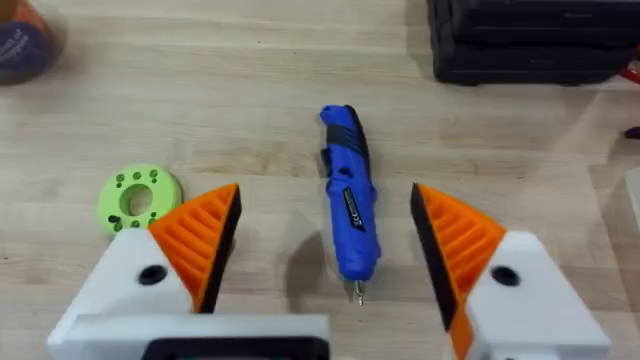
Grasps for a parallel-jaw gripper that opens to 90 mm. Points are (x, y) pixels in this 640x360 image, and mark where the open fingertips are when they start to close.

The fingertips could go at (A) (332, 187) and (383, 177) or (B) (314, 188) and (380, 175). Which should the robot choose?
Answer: B

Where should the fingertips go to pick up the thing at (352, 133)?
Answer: [[317, 194], [383, 186]]

